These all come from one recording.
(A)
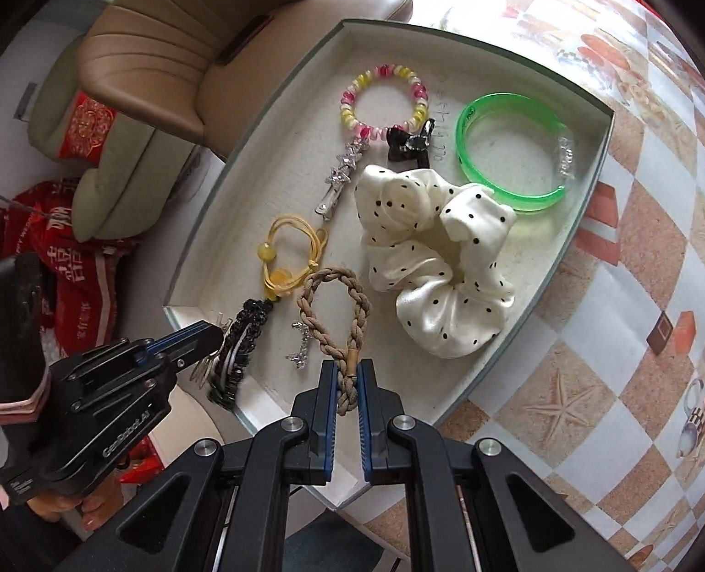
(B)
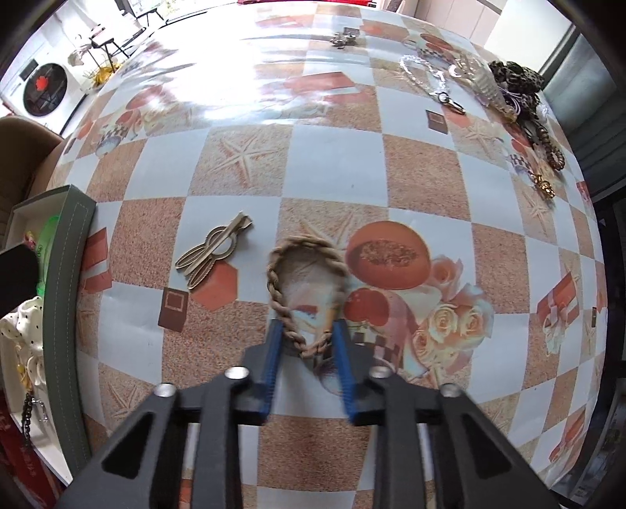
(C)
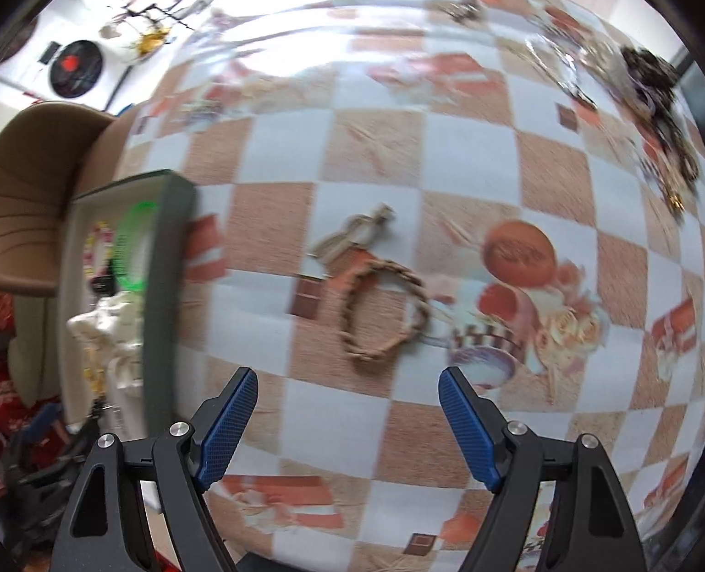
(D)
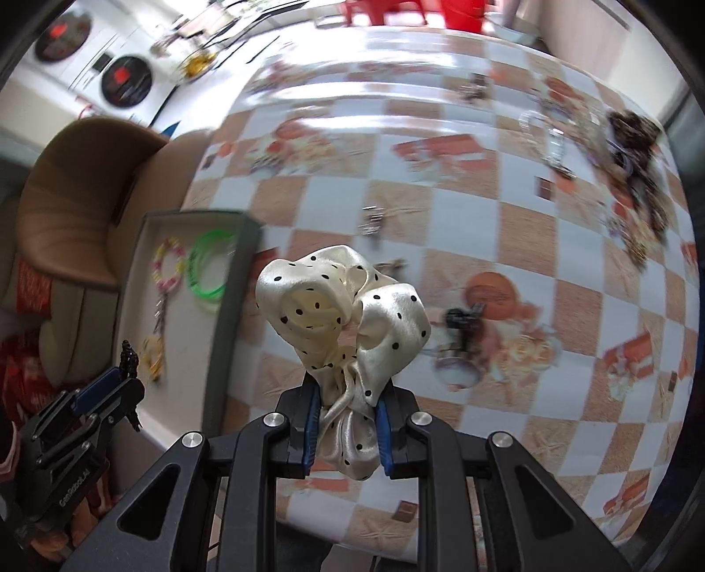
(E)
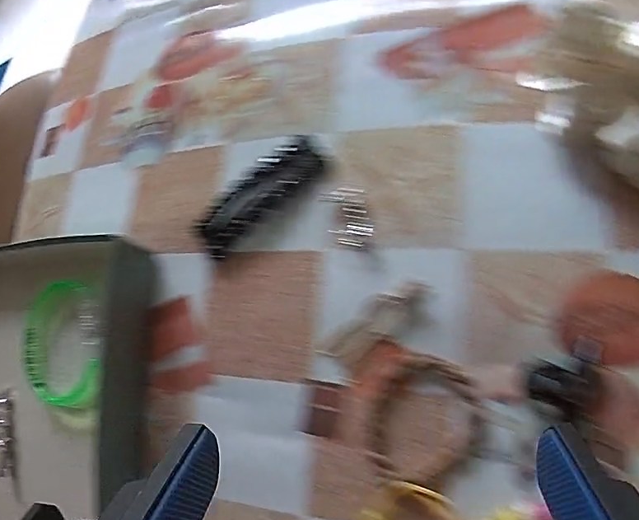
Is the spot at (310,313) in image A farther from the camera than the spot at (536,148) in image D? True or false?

false

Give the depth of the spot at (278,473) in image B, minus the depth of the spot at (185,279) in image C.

-8.1 centimeters

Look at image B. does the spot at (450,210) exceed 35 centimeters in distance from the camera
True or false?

false

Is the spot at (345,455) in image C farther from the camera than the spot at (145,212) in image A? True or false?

false

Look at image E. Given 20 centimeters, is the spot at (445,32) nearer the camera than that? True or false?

false

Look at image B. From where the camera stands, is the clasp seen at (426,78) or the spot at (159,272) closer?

the spot at (159,272)

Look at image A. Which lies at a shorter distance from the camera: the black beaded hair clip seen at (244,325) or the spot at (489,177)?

the spot at (489,177)

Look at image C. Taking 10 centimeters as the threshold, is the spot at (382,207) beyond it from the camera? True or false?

true

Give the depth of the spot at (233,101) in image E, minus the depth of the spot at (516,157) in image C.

13.8 centimeters

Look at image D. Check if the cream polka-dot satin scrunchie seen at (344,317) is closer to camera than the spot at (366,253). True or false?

true

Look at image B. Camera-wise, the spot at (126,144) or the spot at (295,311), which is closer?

the spot at (295,311)

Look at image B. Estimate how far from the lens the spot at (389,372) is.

7.6 centimeters

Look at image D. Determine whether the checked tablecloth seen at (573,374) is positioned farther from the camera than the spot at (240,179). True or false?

false

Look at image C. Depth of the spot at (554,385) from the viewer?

13.9 centimeters

